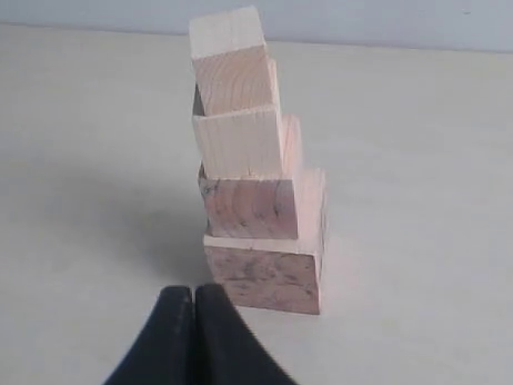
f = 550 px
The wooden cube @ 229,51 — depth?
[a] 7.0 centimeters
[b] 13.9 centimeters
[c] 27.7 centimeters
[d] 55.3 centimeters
c

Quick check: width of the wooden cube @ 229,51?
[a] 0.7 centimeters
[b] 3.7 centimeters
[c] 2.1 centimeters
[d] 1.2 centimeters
b

